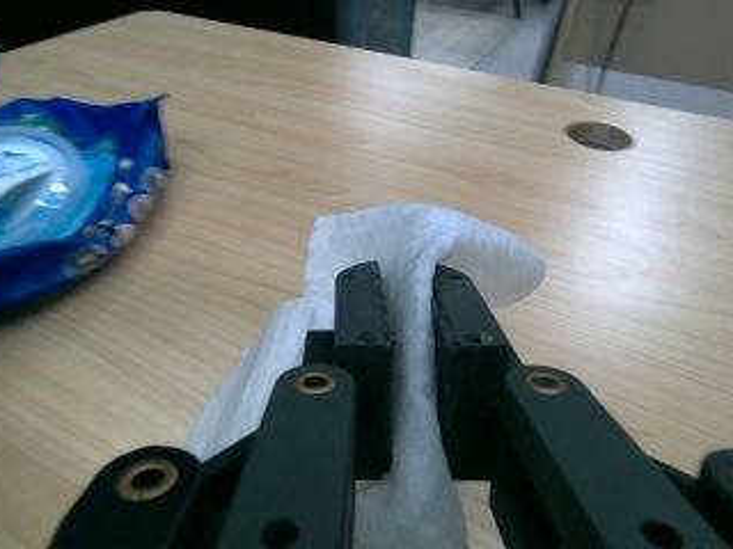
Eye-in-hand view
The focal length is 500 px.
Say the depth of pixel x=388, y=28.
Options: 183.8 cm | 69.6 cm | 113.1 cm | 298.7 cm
183.8 cm
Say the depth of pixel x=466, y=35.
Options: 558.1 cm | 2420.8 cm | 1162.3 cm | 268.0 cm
268.0 cm
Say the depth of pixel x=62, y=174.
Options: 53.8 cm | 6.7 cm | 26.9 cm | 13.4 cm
26.9 cm
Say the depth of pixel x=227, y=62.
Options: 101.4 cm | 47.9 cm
47.9 cm
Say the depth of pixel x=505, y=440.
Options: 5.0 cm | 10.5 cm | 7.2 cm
7.2 cm
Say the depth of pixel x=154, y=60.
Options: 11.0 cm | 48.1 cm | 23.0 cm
48.1 cm
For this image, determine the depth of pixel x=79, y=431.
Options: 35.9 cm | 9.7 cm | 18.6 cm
18.6 cm
